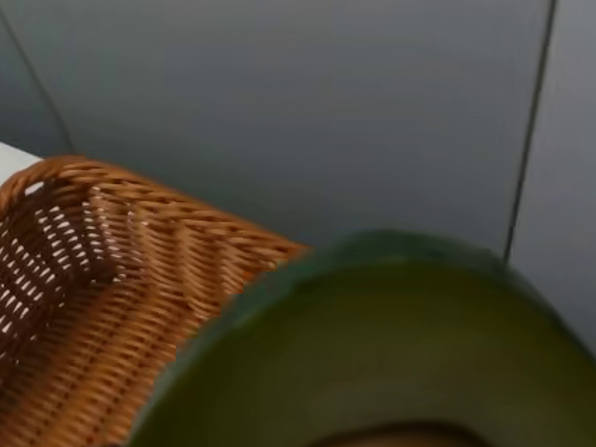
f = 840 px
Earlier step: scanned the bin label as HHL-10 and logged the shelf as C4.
distance camera pixel (141, 309)
Answer: Its depth is about 0.43 m.
How far is pixel (108, 191) from where the picture was taken?
Answer: I'd estimate 0.42 m.
What's the camera's distance to the basket at pixel (17, 361)?
Answer: The camera is 0.43 m from the basket at pixel (17, 361).
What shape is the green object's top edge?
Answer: It is a rounded arch.
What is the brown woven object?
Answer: A wicker basket
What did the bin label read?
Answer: HHL-10
Check whether the distance from the camera to the avocado at pixel (376, 432) is below 0.2 m.
Answer: yes
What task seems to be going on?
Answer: Probably moving an avocado to or from the basket
